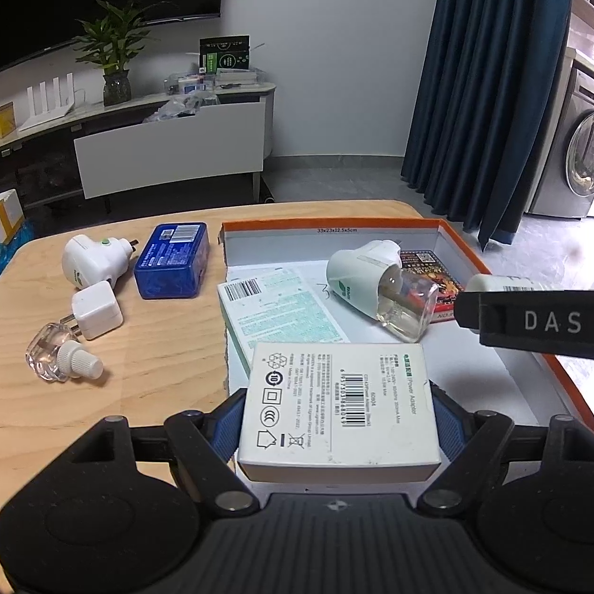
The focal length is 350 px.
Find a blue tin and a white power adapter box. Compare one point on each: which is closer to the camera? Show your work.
Blue tin: pixel (172, 258), depth ≈ 28.3 cm
White power adapter box: pixel (339, 402), depth ≈ 13.1 cm
Comparison: 13.1 < 28.3
Closer to the camera: white power adapter box
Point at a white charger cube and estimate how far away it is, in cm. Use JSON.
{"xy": [95, 309], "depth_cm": 23.7}
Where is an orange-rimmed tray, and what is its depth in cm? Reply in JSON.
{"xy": [331, 226], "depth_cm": 33.0}
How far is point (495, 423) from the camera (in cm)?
9.2
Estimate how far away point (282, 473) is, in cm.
11.7
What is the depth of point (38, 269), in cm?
30.4
